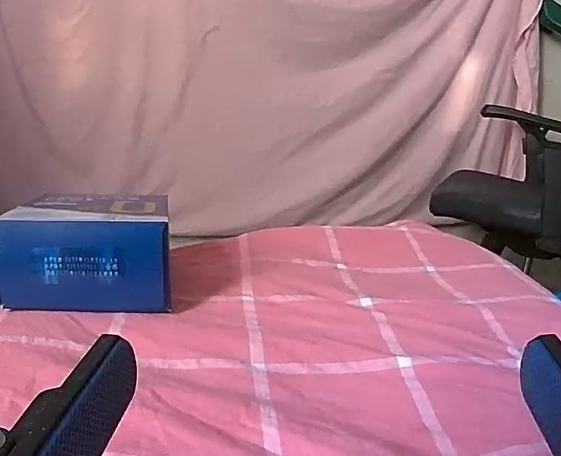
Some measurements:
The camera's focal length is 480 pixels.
How far off is pixel x=194, y=170 from whoever took this picture? 137.3cm
In terms of depth, which comes first from the camera: pixel x=203, y=354 or pixel x=459, y=265? pixel x=203, y=354
Compare the depth of pixel x=196, y=240 and pixel x=82, y=260. Which is farther? pixel x=196, y=240
Pixel x=369, y=257 — depth? 53.6cm
Along the viewing direction, how far away is pixel x=68, y=135? 127.7cm
